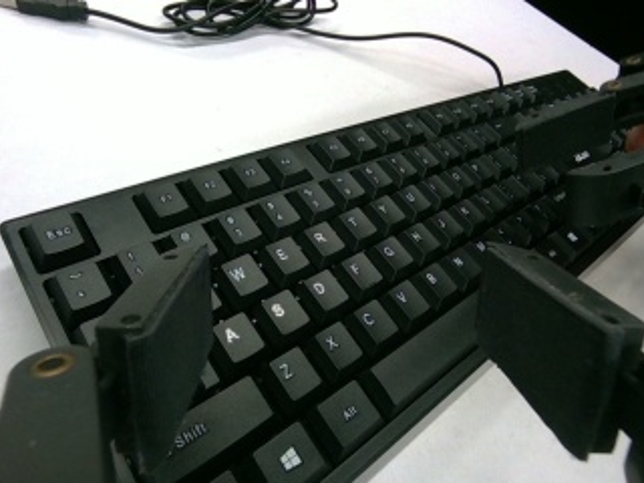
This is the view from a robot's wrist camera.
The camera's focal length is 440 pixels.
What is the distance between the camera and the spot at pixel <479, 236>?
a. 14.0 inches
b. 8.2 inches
b
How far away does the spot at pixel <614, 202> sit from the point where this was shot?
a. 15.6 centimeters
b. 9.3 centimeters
a
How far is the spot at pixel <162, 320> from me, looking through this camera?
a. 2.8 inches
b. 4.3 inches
a
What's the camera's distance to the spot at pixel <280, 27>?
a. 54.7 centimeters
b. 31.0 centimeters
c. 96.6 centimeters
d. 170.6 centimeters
b
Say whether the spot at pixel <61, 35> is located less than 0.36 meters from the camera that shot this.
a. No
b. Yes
b
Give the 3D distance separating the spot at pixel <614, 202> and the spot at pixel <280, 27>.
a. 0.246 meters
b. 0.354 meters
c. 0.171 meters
a
